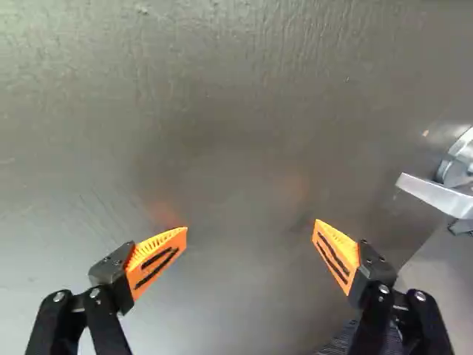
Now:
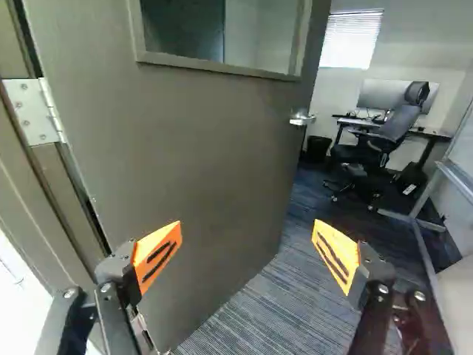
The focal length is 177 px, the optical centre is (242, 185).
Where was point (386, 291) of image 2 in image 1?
on the gripper
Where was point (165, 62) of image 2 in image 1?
out of view
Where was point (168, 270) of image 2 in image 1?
hidden
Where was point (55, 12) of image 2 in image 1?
out of view
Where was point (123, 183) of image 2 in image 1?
out of view
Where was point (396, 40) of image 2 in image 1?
out of view
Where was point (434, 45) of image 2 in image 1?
out of view
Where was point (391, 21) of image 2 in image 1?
out of view
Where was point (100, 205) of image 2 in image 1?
out of view
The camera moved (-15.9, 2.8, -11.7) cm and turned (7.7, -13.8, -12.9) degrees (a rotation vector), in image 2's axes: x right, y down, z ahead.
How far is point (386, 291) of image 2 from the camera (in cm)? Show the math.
Match in image 1: it moves with the camera, so can't triangulate
Depth by eye ≈ 10.3 cm
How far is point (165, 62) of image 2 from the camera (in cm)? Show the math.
Match in image 1: out of view, so can't triangulate
Depth by eye ≈ 37.7 cm
